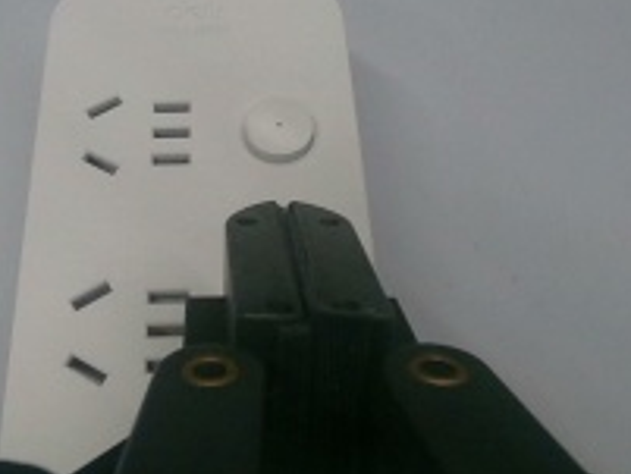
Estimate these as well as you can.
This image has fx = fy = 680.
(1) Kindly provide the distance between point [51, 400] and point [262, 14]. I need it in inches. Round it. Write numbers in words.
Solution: four inches
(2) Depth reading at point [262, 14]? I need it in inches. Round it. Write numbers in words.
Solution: six inches
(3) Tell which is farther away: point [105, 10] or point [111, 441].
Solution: point [105, 10]
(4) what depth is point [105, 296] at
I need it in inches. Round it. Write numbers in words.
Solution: five inches
